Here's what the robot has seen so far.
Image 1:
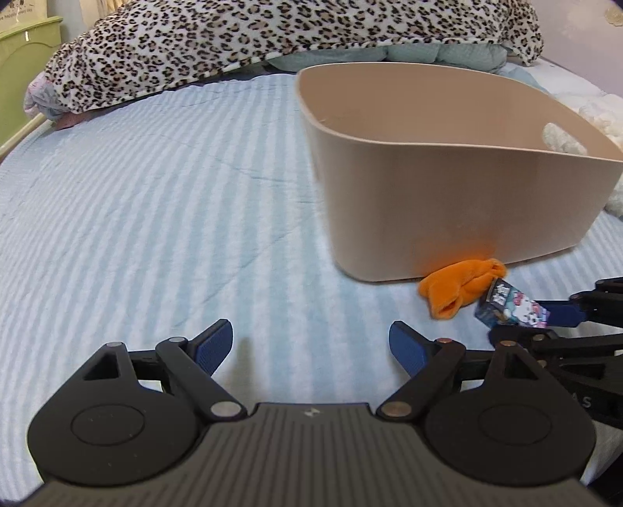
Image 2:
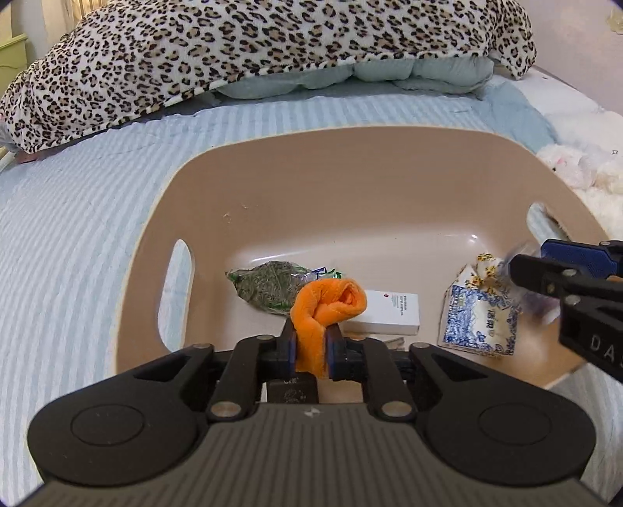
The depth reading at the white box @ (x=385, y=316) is 212 mm.
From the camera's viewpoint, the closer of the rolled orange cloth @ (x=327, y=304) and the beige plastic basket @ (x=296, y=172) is the rolled orange cloth.
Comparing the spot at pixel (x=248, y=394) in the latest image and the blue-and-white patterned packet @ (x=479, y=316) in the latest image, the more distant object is the blue-and-white patterned packet @ (x=479, y=316) in the latest image.
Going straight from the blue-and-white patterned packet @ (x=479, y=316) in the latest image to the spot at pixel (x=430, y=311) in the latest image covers 44 mm.
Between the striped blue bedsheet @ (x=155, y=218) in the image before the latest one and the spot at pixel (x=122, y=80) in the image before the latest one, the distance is 550 mm.
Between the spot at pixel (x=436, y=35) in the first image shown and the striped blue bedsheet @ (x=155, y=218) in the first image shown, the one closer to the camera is the striped blue bedsheet @ (x=155, y=218) in the first image shown.
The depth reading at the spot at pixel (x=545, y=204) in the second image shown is 183 mm.
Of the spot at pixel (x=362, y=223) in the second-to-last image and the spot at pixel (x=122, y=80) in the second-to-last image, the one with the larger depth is the spot at pixel (x=122, y=80) in the second-to-last image.
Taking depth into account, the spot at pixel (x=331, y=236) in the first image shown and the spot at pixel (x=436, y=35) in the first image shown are 664 mm apart.
